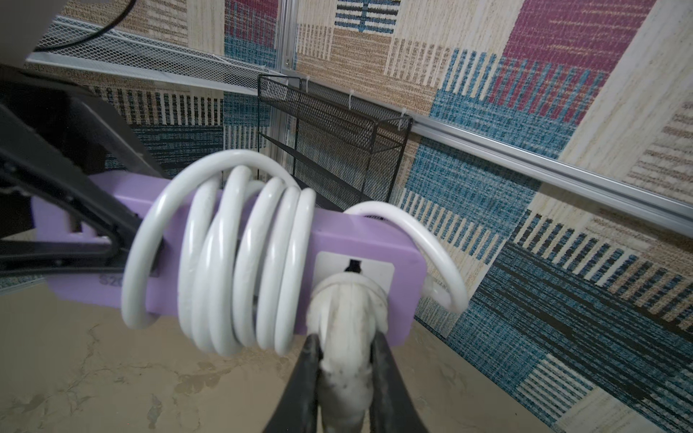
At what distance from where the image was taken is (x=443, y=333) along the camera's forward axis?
554mm

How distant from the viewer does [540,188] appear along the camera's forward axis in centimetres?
39.2

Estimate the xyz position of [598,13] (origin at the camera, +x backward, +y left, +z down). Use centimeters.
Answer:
(-30.6, -32.3, -23.5)

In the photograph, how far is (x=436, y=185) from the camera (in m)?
0.497

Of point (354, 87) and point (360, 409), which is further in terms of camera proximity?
point (354, 87)

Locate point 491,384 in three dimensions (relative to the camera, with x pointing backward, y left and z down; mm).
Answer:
(-471, -288, 307)

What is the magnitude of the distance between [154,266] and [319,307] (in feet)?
0.241

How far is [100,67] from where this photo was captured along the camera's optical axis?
378 mm

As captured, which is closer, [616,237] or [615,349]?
[616,237]

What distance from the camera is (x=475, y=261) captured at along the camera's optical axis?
481 millimetres

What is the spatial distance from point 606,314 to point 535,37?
1.325 ft

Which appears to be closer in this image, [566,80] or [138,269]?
[138,269]

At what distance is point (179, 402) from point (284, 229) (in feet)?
1.315

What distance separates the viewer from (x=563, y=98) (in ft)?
1.139

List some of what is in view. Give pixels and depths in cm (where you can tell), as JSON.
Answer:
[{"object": "white plug", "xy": [347, 310], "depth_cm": 9.1}, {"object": "purple power strip", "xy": [360, 240], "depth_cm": 10.5}, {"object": "cord", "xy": [243, 262]}]

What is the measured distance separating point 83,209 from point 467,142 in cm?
46.0

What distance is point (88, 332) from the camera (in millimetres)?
388

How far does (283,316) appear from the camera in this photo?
0.093m
